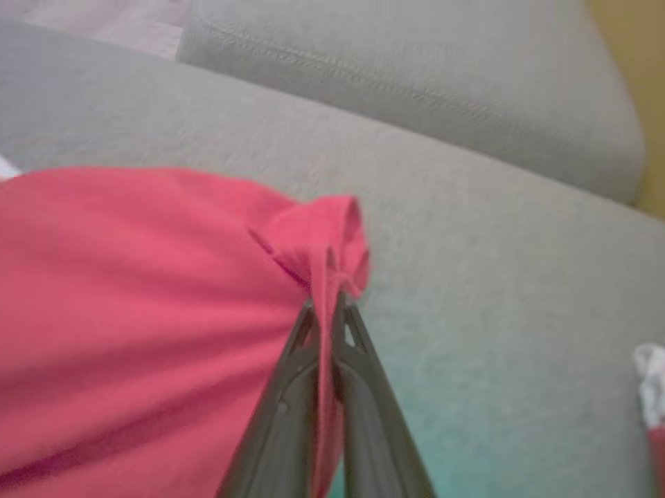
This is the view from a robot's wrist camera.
Query: What depth does the camera see the point at (609, 95) at in mm? Use a full sentence.
Result: The point at (609, 95) appears at a camera distance of 370mm.
Query: Quick one: depth of the point at (108, 130) in mm? Use a full sentence.
Result: From the viewpoint of this photo, the point at (108, 130) is 166mm away.
Query: Range to the point at (384, 207) in mm? Use a full sentence.
Result: The point at (384, 207) appears at a camera distance of 166mm.
Query: What distance separates the point at (521, 102) from the camera in mm? Use a full sentence.
Result: Relative to the camera, the point at (521, 102) sits at a depth of 347mm.
Query: Please tell me the depth of the point at (83, 77) as seen from the camera. Use mm. Use a full sentence.
Result: The depth of the point at (83, 77) is 193mm.
